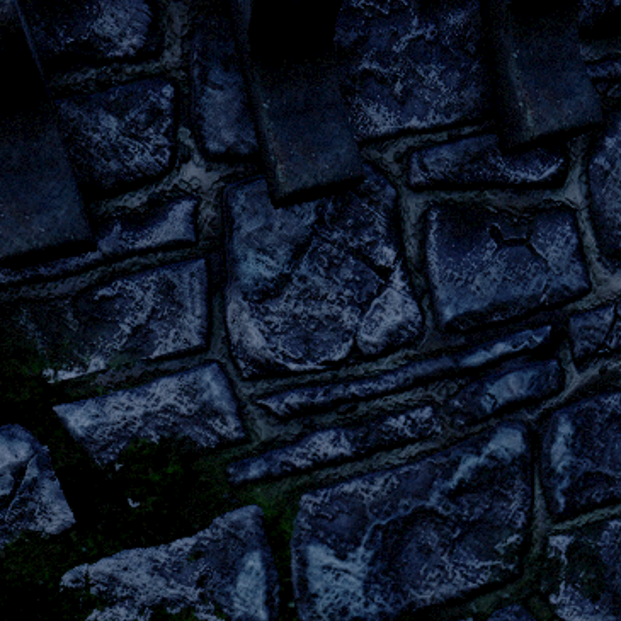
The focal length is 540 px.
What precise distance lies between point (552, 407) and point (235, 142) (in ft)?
5.99

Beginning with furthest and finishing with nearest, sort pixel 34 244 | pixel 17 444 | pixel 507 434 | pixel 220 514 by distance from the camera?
pixel 507 434 > pixel 220 514 > pixel 17 444 > pixel 34 244

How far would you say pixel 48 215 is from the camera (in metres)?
1.80

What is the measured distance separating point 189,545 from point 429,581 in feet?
3.76

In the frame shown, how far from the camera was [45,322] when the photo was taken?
1967 millimetres

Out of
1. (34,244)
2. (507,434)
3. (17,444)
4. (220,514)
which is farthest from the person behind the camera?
(507,434)

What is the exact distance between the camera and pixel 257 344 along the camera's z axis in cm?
219

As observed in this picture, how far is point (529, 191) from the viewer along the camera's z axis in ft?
8.26

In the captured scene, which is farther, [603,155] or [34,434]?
[603,155]

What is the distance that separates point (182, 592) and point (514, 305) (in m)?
1.91

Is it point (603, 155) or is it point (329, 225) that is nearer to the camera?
point (329, 225)

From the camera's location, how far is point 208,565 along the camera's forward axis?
215 centimetres

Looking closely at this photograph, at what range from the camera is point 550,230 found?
2.55 m

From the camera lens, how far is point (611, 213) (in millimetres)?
2635

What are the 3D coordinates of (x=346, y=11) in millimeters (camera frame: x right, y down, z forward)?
(119, -1099, 2274)

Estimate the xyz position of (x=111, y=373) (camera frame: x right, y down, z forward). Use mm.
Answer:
(-774, 250, 2035)

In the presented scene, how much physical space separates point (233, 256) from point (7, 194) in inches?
31.7

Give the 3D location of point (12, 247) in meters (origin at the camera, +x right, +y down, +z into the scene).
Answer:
(-0.98, -0.20, 1.76)

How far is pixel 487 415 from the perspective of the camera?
2.50 metres

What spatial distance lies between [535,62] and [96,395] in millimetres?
2126

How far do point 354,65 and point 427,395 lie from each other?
4.44 ft

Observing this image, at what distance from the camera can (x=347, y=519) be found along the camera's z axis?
2.32 metres

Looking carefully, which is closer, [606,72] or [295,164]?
[295,164]
